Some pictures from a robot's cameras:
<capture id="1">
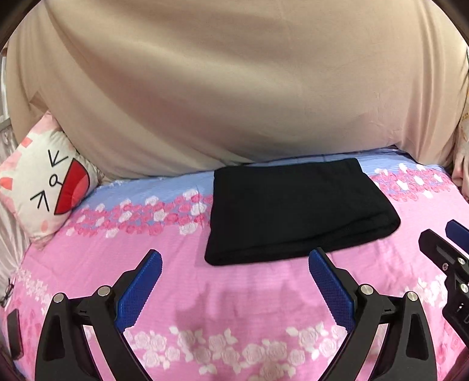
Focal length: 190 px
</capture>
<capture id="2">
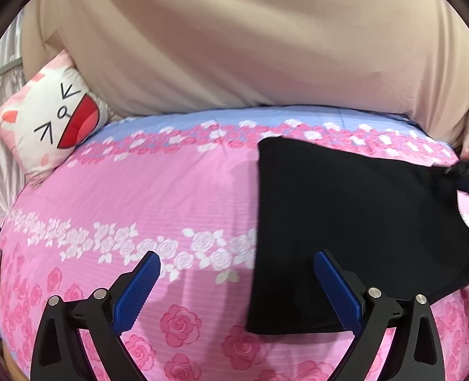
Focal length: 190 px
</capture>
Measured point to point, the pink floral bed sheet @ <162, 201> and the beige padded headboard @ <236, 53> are 31.8 cm apart.
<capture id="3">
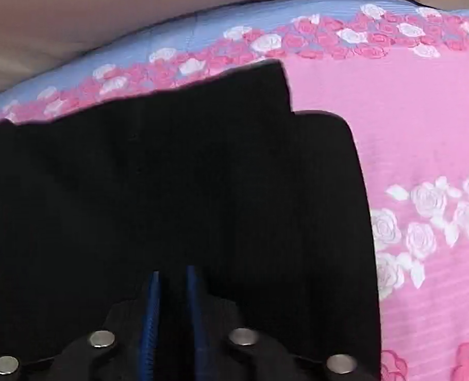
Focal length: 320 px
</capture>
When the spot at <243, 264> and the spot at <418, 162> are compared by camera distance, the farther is the spot at <418, 162>.
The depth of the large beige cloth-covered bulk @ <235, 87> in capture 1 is 27.8 cm.
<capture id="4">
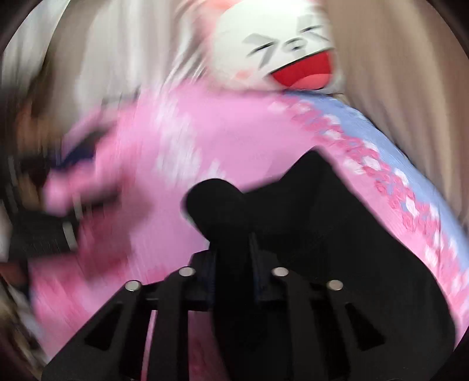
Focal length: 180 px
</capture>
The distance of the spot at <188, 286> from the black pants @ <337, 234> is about 12.8 cm.
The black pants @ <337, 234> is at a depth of 13.4 cm.
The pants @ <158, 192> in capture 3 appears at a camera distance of 16.3 cm.
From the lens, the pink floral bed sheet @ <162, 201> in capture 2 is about 24.2 cm away.
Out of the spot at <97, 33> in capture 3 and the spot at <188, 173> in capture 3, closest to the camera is the spot at <188, 173> in capture 3.
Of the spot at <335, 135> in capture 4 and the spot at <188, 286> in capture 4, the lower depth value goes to the spot at <188, 286> in capture 4.
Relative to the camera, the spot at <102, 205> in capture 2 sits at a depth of 24.7 cm.
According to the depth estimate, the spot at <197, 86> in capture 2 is 41.9 cm from the camera.
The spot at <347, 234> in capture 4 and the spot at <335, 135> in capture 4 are 20.2 cm apart.
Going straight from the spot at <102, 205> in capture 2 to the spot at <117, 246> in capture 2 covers 9.5 cm.
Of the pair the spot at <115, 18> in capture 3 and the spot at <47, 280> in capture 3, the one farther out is the spot at <115, 18> in capture 3.
